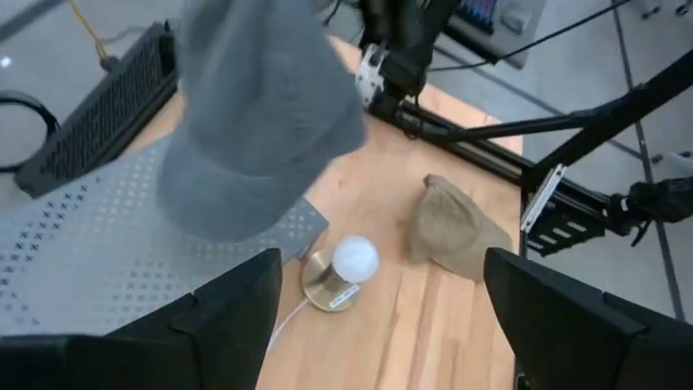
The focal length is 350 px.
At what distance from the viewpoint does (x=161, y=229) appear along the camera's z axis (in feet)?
1.232

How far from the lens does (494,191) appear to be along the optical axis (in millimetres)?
776

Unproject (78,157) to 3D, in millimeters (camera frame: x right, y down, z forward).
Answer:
(-617, -93, 790)

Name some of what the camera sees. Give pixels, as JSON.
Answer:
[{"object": "grey hat", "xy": [261, 119]}]

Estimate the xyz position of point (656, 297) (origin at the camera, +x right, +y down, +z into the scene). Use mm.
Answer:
(1892, 609, 2133)

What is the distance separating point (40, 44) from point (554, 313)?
2041 mm

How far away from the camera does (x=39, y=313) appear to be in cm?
30.8

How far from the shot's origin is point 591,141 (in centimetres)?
65.6

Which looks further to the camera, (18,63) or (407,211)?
(18,63)

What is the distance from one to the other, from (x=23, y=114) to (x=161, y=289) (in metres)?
1.456

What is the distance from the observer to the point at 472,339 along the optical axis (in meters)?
0.588

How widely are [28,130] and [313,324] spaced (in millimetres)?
1430

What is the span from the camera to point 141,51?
37.82 inches

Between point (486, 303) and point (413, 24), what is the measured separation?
0.499 metres

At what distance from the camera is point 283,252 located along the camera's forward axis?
1.351ft

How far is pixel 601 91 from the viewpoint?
3027mm

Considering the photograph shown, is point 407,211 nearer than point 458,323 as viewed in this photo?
No

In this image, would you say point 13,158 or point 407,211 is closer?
point 407,211
